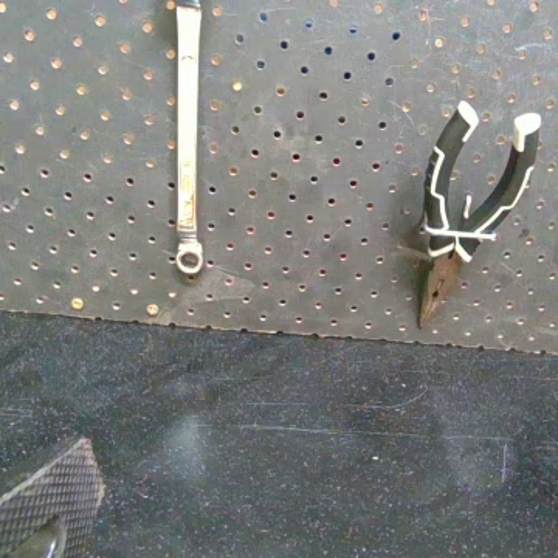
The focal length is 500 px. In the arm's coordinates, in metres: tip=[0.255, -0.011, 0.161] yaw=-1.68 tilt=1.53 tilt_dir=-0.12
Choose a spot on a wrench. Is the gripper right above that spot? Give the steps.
Wrench: at (186, 199)
Where the gripper would land: below the image
Gap right in the image: about -0.100 m
Gap up in the image: about 0.232 m
Image right, in the arm's axes = (cos(yaw), sin(yaw)) = (cos(-1.68), sin(-1.68)) = (-0.109, -0.994)
Image up, in the arm's axes = (-sin(yaw), cos(yaw)) = (0.994, -0.109)
Move = gap right * image right + gap up * image up = -0.100 * (-0.109, -0.994) + 0.232 * (0.994, -0.109) = (0.242, 0.074) m
Goal = tip + move = (0.255, -0.011) + (0.242, 0.074) = (0.497, 0.063) m
Length of the move = sqrt(0.242^2 + 0.074^2) = 0.253 m
Lined up (within 0.02 m)? 0.253 >= 0.02, so no
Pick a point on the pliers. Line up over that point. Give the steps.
Pliers: at (454, 242)
Where the gripper would land: below the image
Gap right in the image: about 0.072 m
Gap up in the image: about 0.224 m
Image right, in the arm's axes = (cos(yaw), sin(yaw)) = (cos(-1.68), sin(-1.68)) = (-0.109, -0.994)
Image up, in the arm's axes = (-sin(yaw), cos(yaw)) = (0.994, -0.109)
Move = gap right * image right + gap up * image up = 0.072 * (-0.109, -0.994) + 0.224 * (0.994, -0.109) = (0.215, -0.096) m
Goal = tip + move = (0.255, -0.011) + (0.215, -0.096) = (0.470, -0.107) m
Length of the move = sqrt(0.215^2 + (-0.096)^2) = 0.235 m
Lined up before the move (within 0.02 m)? 0.235 >= 0.02, so no
